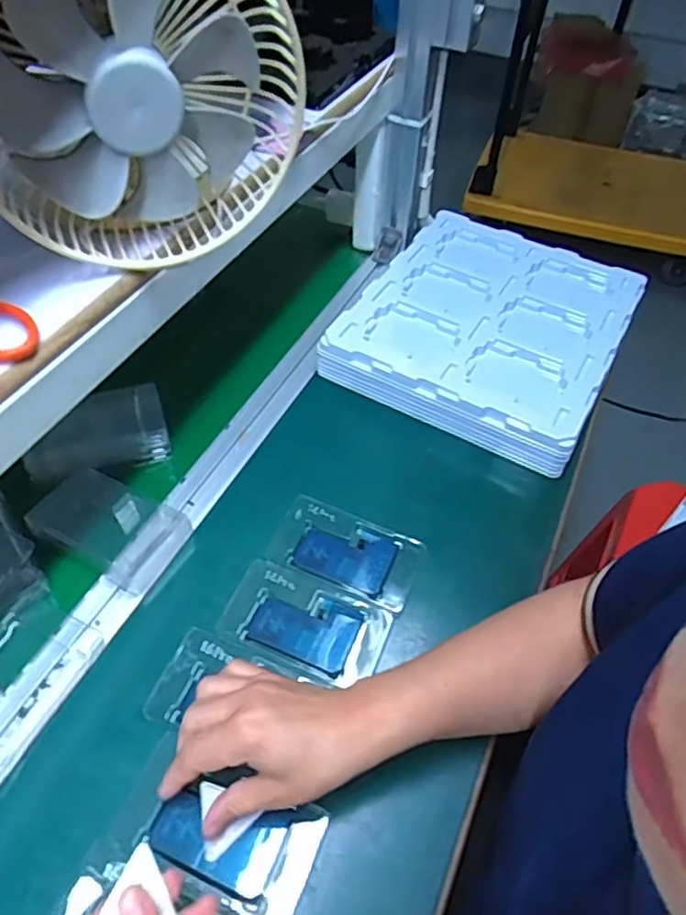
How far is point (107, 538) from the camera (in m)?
0.536
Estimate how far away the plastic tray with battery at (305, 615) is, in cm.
50.6
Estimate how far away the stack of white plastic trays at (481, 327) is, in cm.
71.5
